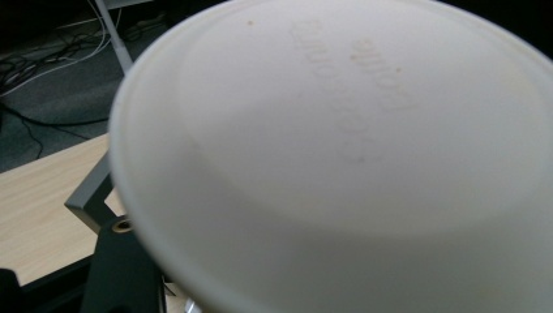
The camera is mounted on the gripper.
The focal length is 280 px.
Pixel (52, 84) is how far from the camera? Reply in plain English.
It's about 1.80 meters away.
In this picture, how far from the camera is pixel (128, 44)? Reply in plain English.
2.18 meters from the camera.
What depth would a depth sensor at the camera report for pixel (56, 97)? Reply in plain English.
It's about 1.71 meters away.
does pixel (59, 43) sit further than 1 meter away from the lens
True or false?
true
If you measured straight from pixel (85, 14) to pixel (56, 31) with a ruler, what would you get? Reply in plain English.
Around 0.25 meters, point to point.
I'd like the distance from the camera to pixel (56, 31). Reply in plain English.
Looks like 2.16 meters.
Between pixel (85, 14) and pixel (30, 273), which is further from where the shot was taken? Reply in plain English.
pixel (85, 14)
